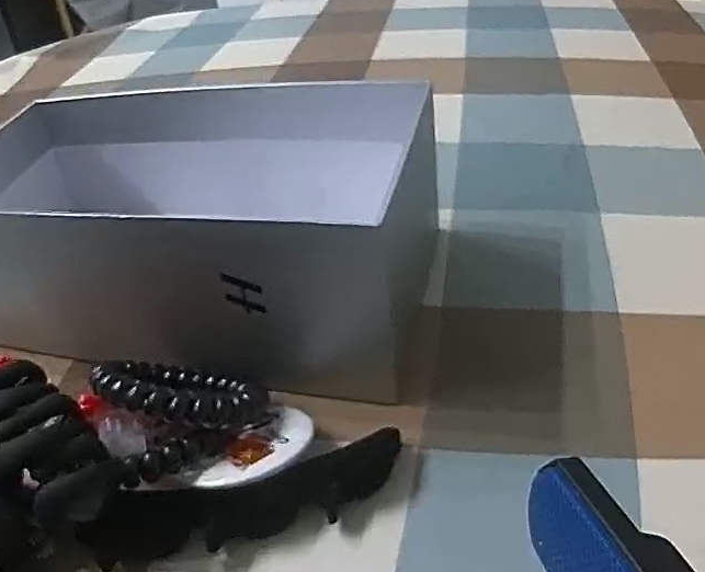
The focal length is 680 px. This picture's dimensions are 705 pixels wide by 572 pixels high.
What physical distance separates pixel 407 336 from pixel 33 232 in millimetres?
121

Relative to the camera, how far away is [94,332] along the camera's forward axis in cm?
21.5

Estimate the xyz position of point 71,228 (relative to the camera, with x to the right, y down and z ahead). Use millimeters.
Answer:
(-82, -17, 187)

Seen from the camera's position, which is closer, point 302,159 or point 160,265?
point 160,265

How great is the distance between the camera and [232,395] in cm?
18.5

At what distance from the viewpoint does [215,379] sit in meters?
0.204

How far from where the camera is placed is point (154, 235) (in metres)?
0.182

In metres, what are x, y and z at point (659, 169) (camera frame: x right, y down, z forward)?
(0.148, -0.053, 0.296)

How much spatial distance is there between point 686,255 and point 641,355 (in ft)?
0.206

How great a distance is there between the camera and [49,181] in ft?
0.961

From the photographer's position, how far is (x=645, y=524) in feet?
0.526

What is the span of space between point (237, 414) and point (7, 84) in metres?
0.482

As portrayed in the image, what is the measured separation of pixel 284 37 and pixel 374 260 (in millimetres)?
389

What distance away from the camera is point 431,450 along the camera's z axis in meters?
0.189

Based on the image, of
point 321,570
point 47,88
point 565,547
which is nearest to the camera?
point 565,547

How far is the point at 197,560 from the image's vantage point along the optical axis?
0.166 metres

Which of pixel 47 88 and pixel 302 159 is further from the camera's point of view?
pixel 47 88

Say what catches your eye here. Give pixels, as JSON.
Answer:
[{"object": "black spiral tie", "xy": [177, 386]}]
